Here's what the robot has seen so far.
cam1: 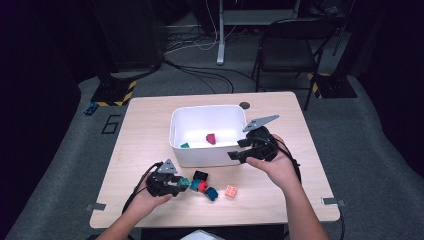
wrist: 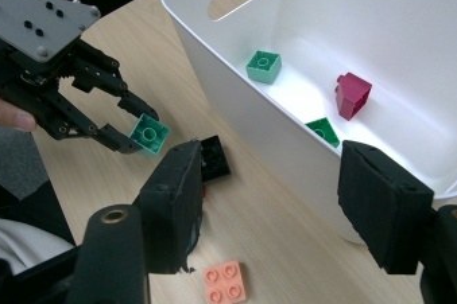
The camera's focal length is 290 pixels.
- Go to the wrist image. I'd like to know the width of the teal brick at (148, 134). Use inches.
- About 1.3 inches.
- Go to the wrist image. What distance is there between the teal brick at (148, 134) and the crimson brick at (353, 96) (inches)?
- About 8.3 inches.
